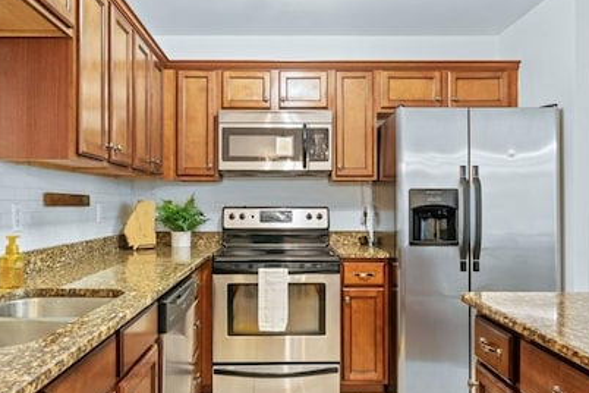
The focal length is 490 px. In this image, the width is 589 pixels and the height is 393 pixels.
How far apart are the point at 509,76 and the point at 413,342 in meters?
1.94

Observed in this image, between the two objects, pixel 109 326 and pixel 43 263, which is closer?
pixel 109 326

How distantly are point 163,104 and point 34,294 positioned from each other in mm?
1897

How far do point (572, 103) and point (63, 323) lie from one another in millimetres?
2783

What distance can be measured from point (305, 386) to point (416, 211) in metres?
1.25

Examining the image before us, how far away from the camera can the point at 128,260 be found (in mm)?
2715

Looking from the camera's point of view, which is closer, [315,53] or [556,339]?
[556,339]

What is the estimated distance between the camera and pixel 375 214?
3688 mm

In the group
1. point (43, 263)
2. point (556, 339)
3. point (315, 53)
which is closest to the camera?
point (556, 339)

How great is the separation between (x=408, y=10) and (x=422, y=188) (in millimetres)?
1159

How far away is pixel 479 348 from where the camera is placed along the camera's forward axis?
1.63 metres

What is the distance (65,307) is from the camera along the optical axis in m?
1.73

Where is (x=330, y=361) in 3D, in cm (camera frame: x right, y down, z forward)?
(22, 101, 302)

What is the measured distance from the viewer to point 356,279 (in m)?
3.11

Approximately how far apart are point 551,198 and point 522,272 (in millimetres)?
454

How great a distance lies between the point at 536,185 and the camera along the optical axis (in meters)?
2.87

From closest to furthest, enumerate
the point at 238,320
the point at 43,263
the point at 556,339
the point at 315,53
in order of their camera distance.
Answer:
1. the point at 556,339
2. the point at 43,263
3. the point at 238,320
4. the point at 315,53

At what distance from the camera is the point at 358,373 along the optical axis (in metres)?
3.10

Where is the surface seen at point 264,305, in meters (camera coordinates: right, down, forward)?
(-0.18, 0.66, 2.95)

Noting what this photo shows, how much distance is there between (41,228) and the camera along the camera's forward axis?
7.48 ft

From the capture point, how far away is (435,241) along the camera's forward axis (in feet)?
9.55

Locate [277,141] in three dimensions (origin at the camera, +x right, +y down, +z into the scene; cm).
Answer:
(-12, -37, 334)

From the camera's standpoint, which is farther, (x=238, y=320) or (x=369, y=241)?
(x=369, y=241)
